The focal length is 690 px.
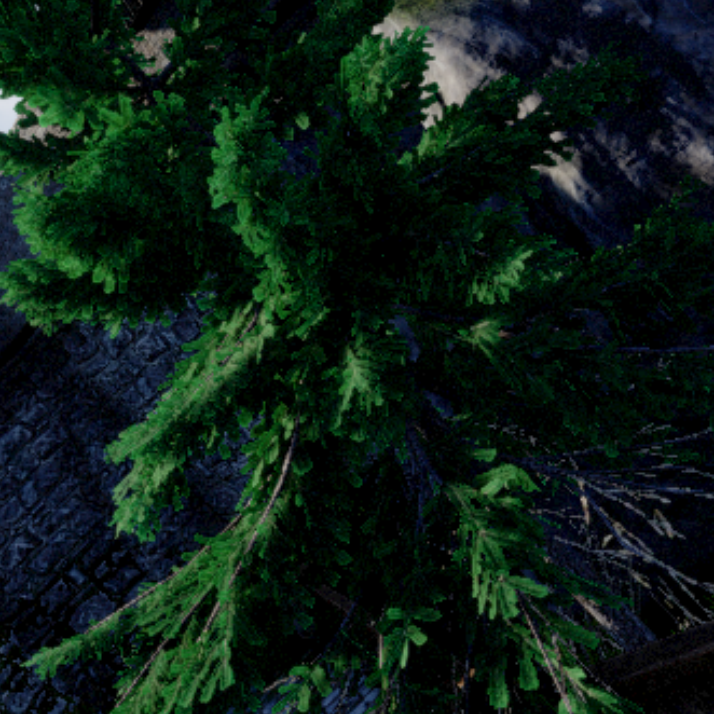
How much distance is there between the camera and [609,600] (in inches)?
152

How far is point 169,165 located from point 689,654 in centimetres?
384

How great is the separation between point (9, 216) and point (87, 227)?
11333mm

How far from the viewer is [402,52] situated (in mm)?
2972

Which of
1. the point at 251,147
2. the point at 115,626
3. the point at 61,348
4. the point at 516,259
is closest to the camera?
the point at 251,147

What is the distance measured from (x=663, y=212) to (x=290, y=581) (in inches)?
180

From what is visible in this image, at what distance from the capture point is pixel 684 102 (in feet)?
24.4

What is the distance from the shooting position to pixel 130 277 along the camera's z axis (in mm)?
4645

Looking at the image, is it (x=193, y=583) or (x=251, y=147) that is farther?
(x=193, y=583)

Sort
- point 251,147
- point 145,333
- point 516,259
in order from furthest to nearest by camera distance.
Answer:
point 145,333, point 516,259, point 251,147

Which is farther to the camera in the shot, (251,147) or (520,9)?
(520,9)

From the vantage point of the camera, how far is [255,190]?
10.8 feet

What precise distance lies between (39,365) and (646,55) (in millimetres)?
14868

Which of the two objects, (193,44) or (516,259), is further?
(193,44)

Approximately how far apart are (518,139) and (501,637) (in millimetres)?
3090

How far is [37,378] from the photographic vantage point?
55.2 ft

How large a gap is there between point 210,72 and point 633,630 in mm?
5433

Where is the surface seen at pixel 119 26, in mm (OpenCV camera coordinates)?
(-2333, -3253, 6078)

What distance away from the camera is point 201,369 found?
15.6ft

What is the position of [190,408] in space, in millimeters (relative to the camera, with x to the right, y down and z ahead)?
(-912, 261, 3719)

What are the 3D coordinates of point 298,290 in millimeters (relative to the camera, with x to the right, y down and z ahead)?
(-371, -419, 4151)

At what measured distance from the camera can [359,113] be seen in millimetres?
3255

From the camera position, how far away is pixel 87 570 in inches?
697
